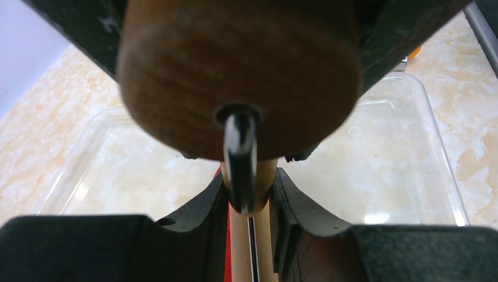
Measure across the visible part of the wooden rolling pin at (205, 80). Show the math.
True size ≈ 4.5 cm
Endpoints: (118, 80), (360, 80)
Size in the image = 360 - 118 = 242 px
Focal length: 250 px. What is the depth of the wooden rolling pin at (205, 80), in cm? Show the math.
Distance from the camera = focal length × true size / size in the image = 250 × 4.5 / 242 = 4.6 cm
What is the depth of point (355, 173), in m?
0.211
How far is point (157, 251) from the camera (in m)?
0.037
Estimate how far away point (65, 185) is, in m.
0.298
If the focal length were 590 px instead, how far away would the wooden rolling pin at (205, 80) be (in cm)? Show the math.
Distance from the camera = focal length × true size / size in the image = 590 × 4.5 / 242 = 11.0 cm
